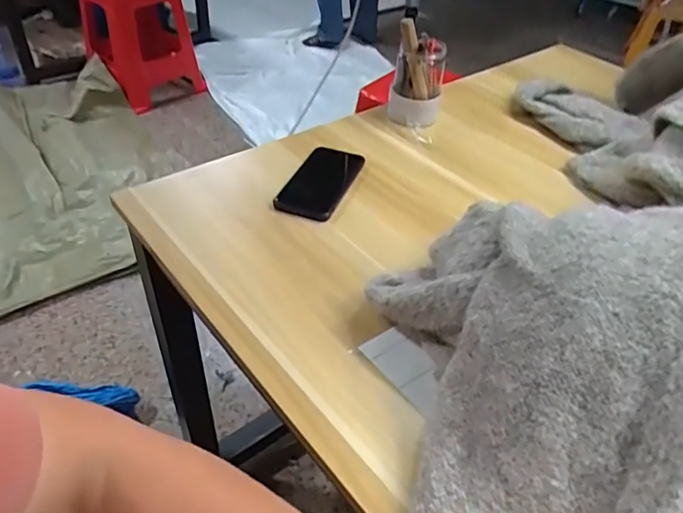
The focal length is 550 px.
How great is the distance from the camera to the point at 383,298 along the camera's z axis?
1.683ft

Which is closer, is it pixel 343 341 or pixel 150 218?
pixel 343 341

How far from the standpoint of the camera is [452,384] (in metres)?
0.440

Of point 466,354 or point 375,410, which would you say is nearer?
point 466,354

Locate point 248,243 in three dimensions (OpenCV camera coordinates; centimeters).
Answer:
(-11.1, -1.6, 65.2)

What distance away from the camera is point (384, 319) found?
55.1 centimetres

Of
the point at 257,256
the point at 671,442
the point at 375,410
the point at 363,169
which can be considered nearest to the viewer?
the point at 671,442

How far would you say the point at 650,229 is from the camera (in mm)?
443

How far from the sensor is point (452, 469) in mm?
408

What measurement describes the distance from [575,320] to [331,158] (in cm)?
45.4

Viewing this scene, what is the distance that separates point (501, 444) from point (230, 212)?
0.429 m

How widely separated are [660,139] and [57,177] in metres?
1.684

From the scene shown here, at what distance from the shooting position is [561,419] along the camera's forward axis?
15.02 inches

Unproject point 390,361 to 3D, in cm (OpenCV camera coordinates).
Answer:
(4.7, 9.9, 52.0)

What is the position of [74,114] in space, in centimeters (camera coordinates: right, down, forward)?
(-106.1, -56.5, 215.0)

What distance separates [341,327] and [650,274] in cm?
27.8

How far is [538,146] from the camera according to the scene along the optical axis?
95.0 cm

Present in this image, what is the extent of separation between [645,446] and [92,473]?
13.32 inches

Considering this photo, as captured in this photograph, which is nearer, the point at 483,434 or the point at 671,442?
the point at 671,442

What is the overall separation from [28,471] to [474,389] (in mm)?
304

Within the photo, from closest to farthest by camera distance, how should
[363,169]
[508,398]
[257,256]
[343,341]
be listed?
1. [508,398]
2. [343,341]
3. [257,256]
4. [363,169]

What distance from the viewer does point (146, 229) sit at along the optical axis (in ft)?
2.052

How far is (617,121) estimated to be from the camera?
0.834 metres
